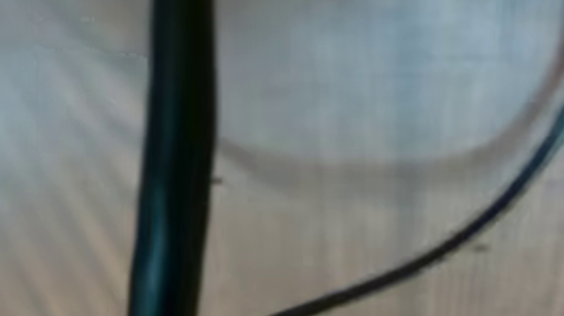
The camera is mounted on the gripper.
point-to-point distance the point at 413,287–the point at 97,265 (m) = 0.120
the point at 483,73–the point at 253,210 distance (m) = 0.088
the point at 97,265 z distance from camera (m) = 0.268
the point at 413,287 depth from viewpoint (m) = 0.267
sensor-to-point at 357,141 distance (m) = 0.242
